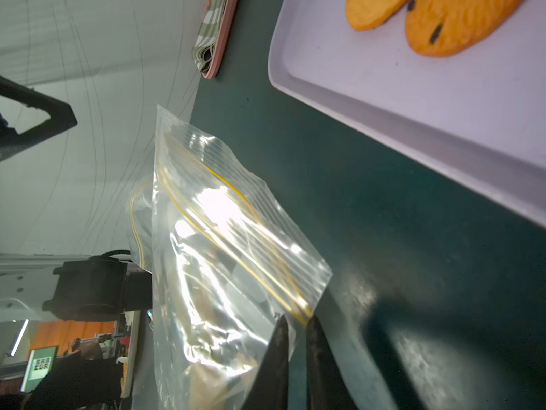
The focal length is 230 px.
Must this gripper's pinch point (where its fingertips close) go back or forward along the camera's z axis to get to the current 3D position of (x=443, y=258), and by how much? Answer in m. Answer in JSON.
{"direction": "back", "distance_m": 0.023}

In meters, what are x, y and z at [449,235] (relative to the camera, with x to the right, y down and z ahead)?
(0.060, 0.010, 0.072)

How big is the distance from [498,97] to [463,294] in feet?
0.19

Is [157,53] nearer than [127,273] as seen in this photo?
No

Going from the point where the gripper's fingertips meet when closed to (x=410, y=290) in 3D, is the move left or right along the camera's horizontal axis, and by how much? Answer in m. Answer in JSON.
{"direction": "right", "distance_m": 0.041}

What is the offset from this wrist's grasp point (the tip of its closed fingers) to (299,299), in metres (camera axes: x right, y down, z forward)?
(0.004, -0.005, 0.019)

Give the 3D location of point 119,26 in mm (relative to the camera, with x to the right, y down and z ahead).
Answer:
(-296, -324, 473)

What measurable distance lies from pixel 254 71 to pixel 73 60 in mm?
455

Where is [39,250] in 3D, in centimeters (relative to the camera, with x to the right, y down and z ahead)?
(-62.1, 11.2, 68.5)

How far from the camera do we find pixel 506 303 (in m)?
0.06

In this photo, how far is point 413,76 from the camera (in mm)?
89

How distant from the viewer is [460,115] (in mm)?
72

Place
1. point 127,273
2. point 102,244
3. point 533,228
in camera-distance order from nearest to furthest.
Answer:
point 533,228
point 127,273
point 102,244

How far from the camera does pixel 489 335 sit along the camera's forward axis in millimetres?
61

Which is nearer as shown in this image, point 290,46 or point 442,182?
point 442,182

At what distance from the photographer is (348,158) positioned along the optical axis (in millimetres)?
116

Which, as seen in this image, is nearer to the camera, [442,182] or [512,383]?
[512,383]

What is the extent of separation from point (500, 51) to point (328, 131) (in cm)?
7.8

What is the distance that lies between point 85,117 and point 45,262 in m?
0.32

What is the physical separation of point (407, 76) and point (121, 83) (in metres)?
0.60

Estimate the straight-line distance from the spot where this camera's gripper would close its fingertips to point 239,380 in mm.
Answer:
61

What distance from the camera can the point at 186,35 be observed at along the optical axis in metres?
0.51

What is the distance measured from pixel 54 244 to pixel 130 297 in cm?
46.2

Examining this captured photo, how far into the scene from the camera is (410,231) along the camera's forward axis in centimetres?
8.4

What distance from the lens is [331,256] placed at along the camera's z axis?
117mm

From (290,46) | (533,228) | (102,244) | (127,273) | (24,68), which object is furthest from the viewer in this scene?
(102,244)

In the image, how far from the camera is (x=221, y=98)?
350mm
